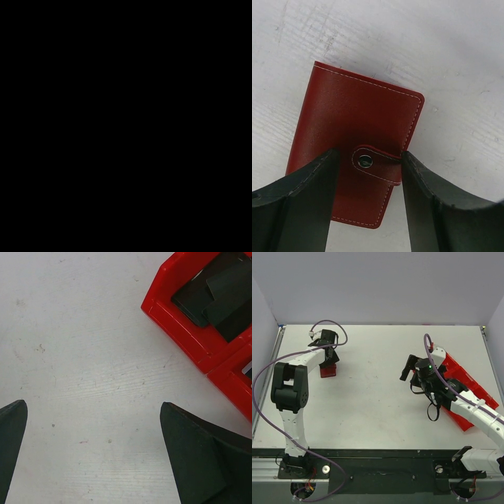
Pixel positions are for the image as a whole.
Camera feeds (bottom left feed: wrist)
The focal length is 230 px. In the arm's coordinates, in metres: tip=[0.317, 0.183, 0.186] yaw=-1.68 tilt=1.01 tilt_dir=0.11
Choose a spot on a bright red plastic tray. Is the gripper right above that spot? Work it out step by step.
Bright red plastic tray: pixel (191, 338)
Going straight down, the gripper lands at: (137, 403)
Error right in the picture ≈ 0.072 m
Error up in the picture ≈ 0.075 m
Picture right, in the arm's axes = (cos(yaw), sin(yaw)) = (cos(-1.68), sin(-1.68)) = (-0.109, -0.994)
Picture up, in the arm's axes = (-sin(yaw), cos(yaw)) = (0.994, -0.109)
Move = error right · picture right + error up · picture up = 0.072 · (-0.109, -0.994) + 0.075 · (0.994, -0.109) = (0.067, -0.080) m
Goal = tip + move = (0.317, 0.183) + (0.067, -0.080) = (0.384, 0.103) m
Length of the move = √(0.067² + (-0.080)²) = 0.104 m
Lined up (within 0.02 m)? 0.104 ≥ 0.02, so no
